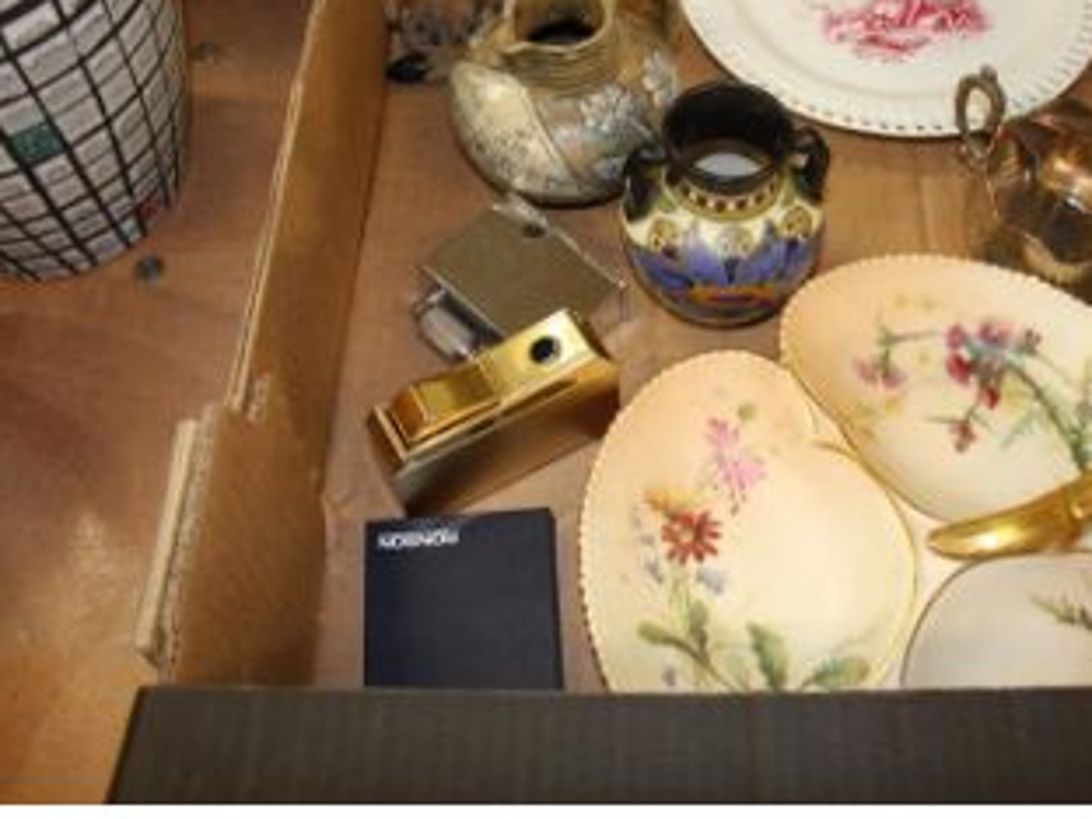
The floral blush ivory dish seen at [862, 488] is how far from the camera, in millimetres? 836 mm
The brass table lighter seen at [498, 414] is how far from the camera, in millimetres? 803 mm
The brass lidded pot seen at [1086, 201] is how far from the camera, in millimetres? 878 mm
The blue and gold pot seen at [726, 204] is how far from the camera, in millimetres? 816 mm
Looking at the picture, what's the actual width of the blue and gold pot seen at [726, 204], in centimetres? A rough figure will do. 9 cm
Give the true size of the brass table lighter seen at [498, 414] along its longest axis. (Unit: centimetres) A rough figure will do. 9 cm
